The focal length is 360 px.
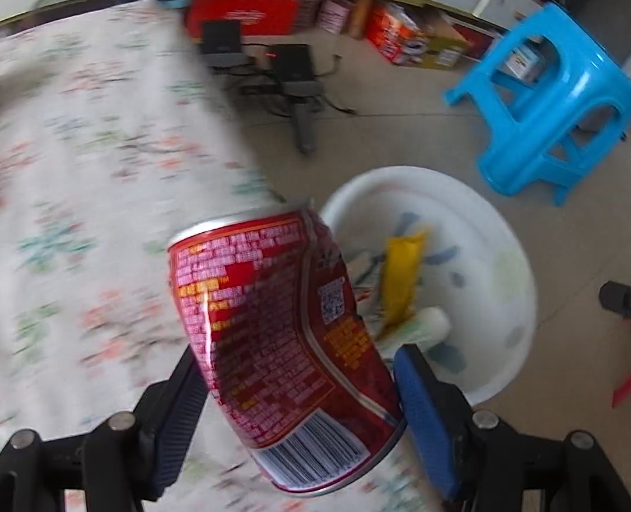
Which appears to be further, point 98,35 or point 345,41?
point 345,41

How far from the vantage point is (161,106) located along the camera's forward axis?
0.218 meters

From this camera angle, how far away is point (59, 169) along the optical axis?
17.6 cm

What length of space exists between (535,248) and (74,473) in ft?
3.087

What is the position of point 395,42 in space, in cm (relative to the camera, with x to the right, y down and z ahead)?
(23.6, -61.5, 88.2)

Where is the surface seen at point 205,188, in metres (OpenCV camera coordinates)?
(-0.064, -0.040, 0.200)

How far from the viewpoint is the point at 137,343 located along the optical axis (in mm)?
152

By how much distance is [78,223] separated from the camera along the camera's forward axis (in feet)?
0.549

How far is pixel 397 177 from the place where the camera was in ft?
0.897

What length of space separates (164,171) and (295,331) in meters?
0.150

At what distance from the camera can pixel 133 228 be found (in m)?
0.176

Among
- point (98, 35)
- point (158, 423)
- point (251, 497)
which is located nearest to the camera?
point (158, 423)

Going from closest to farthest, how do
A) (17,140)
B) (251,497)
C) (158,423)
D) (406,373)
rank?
(158,423) → (406,373) → (251,497) → (17,140)

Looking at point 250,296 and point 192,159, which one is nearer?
point 250,296

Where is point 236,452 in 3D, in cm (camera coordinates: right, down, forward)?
(-3.6, 9.0, 14.3)

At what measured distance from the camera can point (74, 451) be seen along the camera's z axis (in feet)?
0.198

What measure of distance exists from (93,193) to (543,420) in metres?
0.818

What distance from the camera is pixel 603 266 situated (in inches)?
34.74

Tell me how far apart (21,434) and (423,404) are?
10.2 centimetres

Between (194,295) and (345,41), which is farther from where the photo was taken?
(345,41)

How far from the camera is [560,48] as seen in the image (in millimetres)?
572

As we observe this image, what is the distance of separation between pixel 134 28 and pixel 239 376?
326 millimetres

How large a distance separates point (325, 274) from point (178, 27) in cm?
31.2
